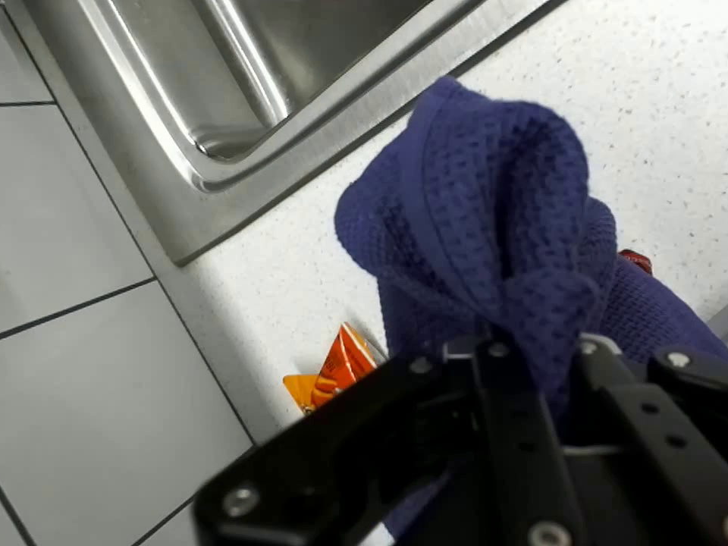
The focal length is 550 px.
Work out how far pixel (289, 141) is from the camera's viewpoint. Reply in plain English. About 17.7 inches from the camera.
Say which is nearer to the lens: pixel (43, 340) or pixel (357, 146). Reply in plain English. Pixel (357, 146) is in front.
Could you estimate how far pixel (568, 196) is from the camera? Reply in plain English. Looks like 5.2 inches.
